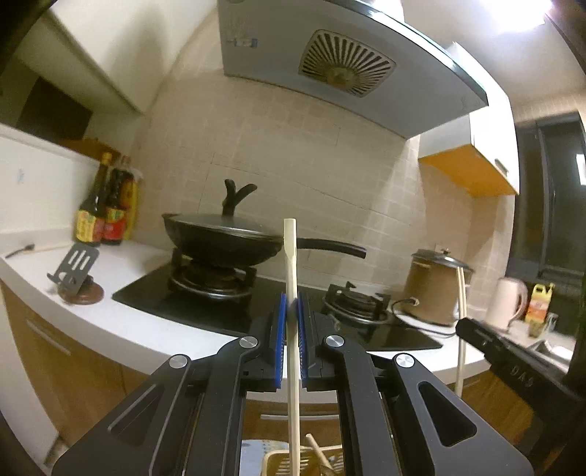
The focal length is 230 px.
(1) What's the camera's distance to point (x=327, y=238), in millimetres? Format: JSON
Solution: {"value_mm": 886}
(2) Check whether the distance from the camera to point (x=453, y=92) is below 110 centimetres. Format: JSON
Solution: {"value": true}
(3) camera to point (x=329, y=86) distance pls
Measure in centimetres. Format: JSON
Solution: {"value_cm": 75.6}
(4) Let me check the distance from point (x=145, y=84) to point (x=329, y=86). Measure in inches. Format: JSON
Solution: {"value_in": 29.2}
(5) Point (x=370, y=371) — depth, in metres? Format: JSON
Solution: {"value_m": 0.065}
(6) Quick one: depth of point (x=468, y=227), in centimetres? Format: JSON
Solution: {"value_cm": 105.4}
